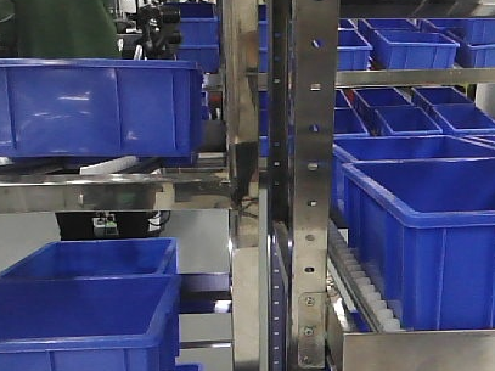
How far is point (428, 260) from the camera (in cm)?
71.8
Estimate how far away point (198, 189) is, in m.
0.745
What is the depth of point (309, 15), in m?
0.690
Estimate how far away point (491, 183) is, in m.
1.161
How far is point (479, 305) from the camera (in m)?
0.746
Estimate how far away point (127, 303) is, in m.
1.147
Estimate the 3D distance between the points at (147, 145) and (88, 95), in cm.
13.9
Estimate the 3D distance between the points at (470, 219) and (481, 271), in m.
0.073
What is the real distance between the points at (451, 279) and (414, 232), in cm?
7.7
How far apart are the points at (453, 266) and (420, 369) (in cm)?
13.4
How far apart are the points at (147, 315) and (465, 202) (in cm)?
65.1
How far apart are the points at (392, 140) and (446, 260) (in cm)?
92.8
